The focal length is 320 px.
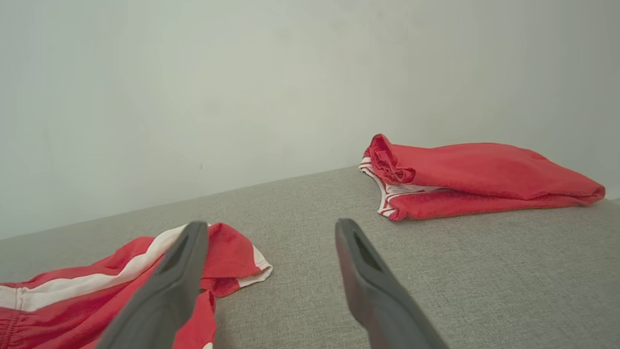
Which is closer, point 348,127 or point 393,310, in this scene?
point 393,310

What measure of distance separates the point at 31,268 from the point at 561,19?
0.922 m

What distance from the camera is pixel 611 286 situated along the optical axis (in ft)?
0.766

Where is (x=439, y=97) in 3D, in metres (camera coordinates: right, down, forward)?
(0.244, -0.143, 0.654)

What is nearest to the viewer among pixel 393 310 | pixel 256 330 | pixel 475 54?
pixel 393 310

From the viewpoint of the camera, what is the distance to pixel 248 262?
27.1cm

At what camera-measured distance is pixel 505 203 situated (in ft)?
1.090

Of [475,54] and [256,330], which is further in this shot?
[475,54]

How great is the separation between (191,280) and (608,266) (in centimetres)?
31.7

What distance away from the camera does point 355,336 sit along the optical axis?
213 mm

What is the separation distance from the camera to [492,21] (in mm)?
621

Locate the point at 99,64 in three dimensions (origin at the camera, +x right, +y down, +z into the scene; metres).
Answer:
(-0.369, -0.194, 0.557)

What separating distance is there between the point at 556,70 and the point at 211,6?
0.646 metres

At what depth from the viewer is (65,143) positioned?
58.6 centimetres

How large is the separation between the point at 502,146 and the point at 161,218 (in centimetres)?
46.0

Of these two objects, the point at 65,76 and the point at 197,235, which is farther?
the point at 65,76

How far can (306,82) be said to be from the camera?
0.613m

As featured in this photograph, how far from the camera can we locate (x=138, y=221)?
16.48 inches

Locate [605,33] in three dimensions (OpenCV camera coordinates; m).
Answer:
(0.548, -0.259, 0.650)

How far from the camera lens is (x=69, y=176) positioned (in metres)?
0.605

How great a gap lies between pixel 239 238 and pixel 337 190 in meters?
0.176

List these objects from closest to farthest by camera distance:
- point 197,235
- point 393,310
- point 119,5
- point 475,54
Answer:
1. point 393,310
2. point 197,235
3. point 119,5
4. point 475,54

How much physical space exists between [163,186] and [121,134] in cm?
12.4
